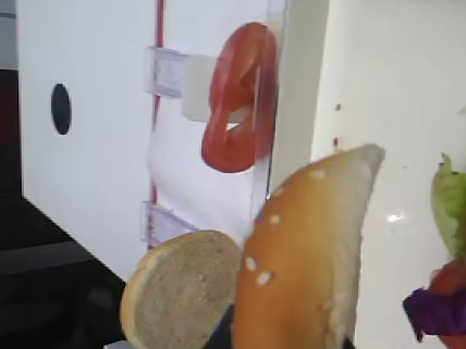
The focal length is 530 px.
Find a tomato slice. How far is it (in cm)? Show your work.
Location: (243, 83)
Edge pixels: (232, 172), (255, 23)
Apparent size = √((255 − 232)² + (172 − 23)²) = 151 px
True size ≈ 9.0 cm
Distance = focal length × true size ÷ apparent size = 530 × 9.0 ÷ 151 = 31.6 cm
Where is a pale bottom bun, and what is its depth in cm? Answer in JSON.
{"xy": [181, 289], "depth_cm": 34.0}
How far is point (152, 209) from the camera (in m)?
0.47
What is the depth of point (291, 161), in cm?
31.6
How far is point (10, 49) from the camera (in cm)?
127.1
